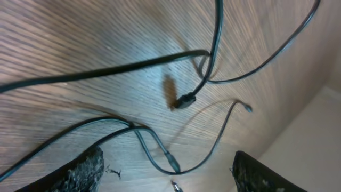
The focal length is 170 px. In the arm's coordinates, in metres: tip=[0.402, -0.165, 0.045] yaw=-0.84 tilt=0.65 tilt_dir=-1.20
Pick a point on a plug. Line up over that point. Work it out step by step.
Plug: at (185, 99)
Spot straight below the gripper: (124, 99)
Gap right in the picture ~ 0.057 m
Gap up in the picture ~ -0.023 m
Picture right, in the arm's axes = (cos(yaw), sin(yaw)) = (cos(-0.84), sin(-0.84)) = (0.667, -0.745)
Picture up, in the arm's axes = (-sin(yaw), cos(yaw)) = (0.745, 0.667)
Move = gap right * picture right + gap up * picture up = 0.057 * (0.667, -0.745) + (-0.023) * (0.745, 0.667) = (0.021, -0.058) m
Goal = tip + move = (0.402, -0.165) + (0.021, -0.058) = (0.423, -0.223) m
Length of the move = sqrt(0.021**2 + (-0.058)**2) = 0.062 m
Lined up already (within 0.02 m)? 0.062 >= 0.02, so no
